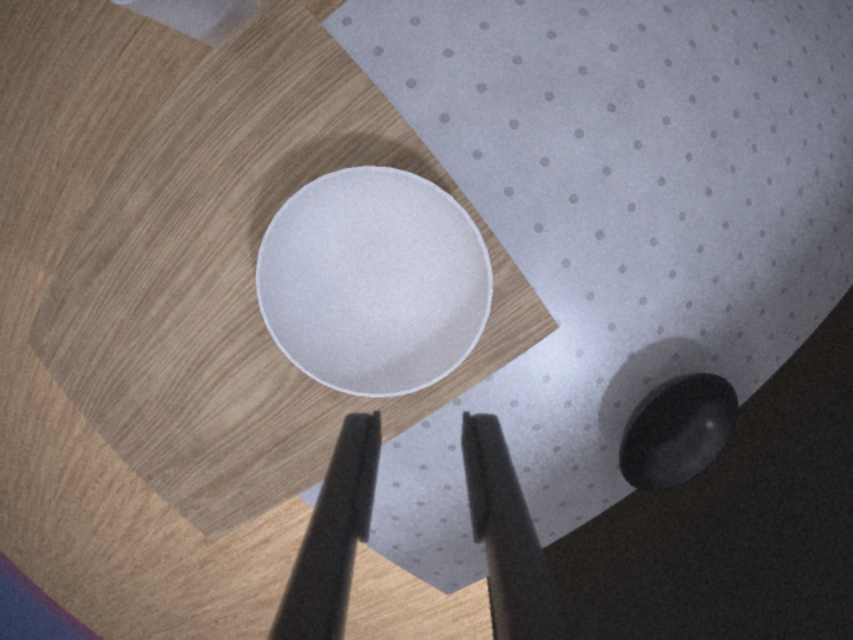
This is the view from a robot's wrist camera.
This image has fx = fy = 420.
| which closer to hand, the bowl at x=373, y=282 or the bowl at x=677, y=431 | bowl at x=373, y=282 |
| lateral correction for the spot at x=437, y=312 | right |
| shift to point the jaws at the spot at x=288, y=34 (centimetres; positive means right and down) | -11.0, -18.6 |
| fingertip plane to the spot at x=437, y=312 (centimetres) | 24.2 |
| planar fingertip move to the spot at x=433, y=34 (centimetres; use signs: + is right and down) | 0.9, -17.7 |
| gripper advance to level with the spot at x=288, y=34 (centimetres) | 25.2 |
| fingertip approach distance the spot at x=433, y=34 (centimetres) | 25.2 |
